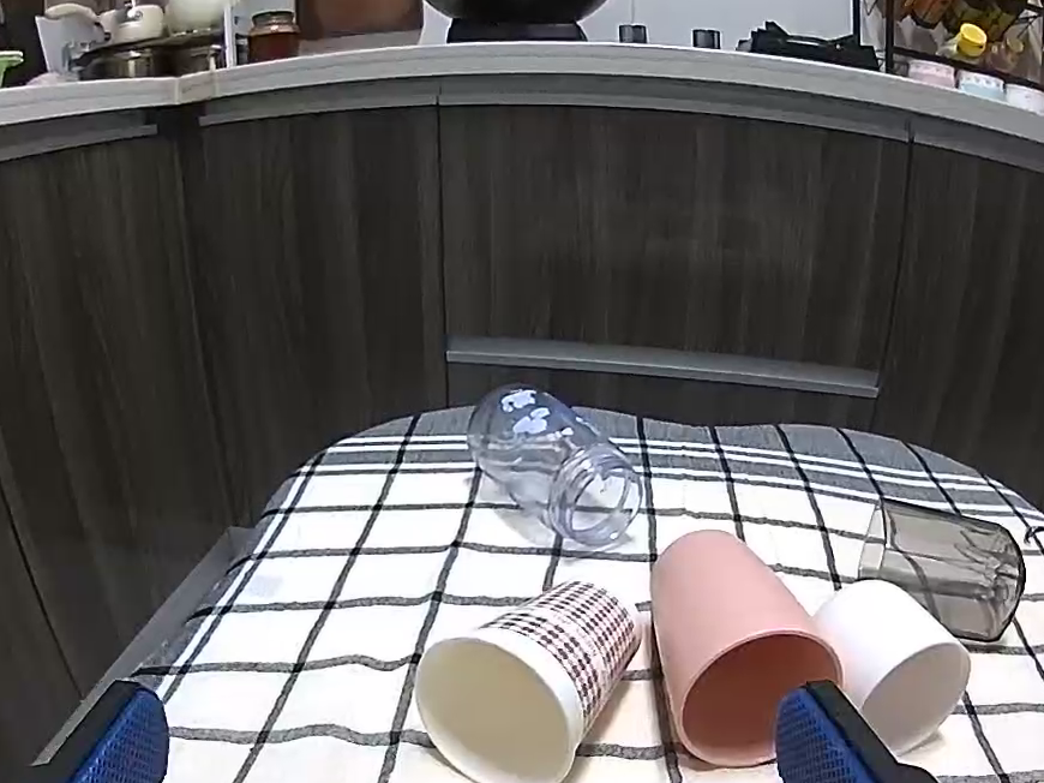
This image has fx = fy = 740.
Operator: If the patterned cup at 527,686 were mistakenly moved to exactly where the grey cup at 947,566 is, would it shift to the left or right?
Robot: right
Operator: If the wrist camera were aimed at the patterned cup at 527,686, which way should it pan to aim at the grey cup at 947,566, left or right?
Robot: right
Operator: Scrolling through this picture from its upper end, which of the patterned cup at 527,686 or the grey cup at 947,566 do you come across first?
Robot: the grey cup
